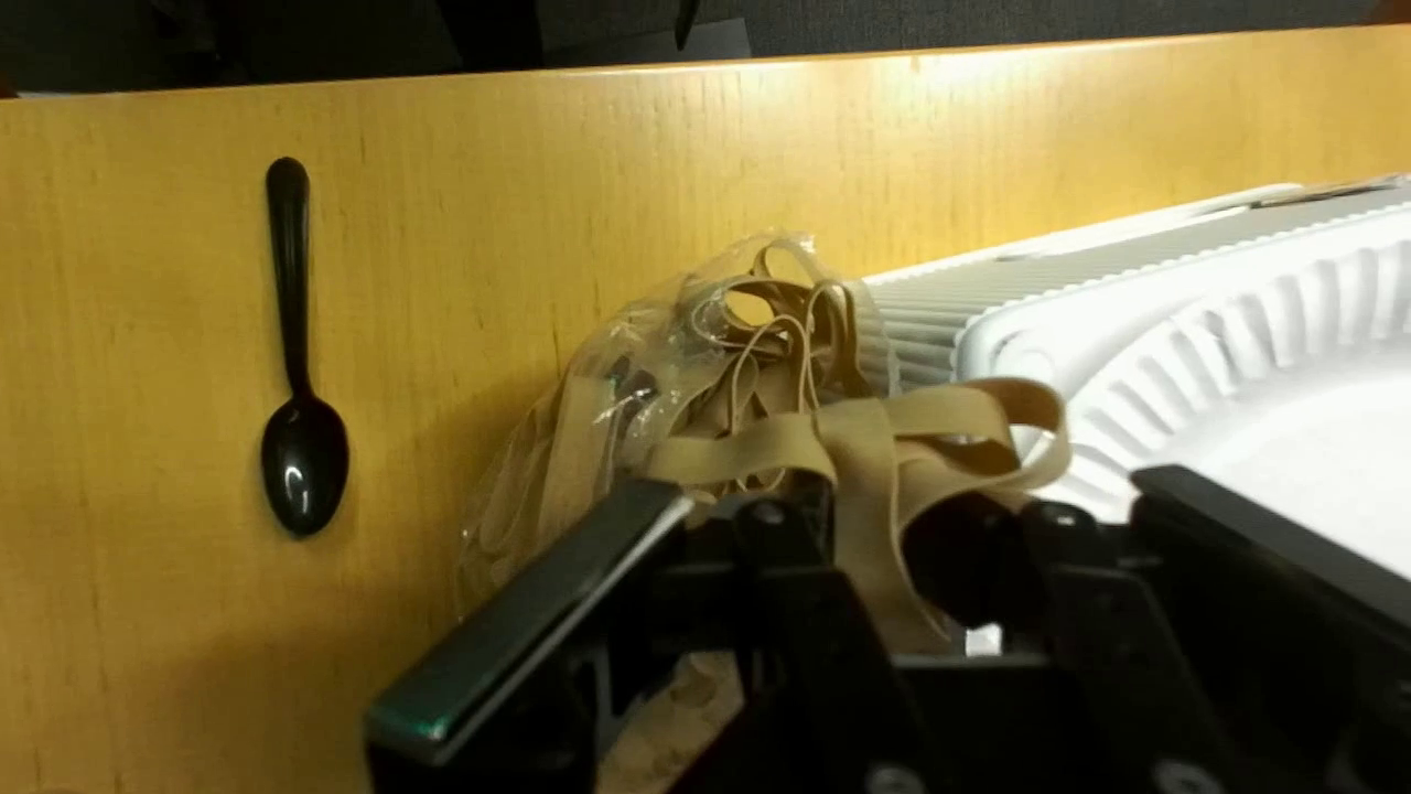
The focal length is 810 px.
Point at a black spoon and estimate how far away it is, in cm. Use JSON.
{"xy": [305, 437], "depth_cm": 34.8}
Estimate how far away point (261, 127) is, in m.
0.35
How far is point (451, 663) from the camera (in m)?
0.09
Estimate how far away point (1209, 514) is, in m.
0.12
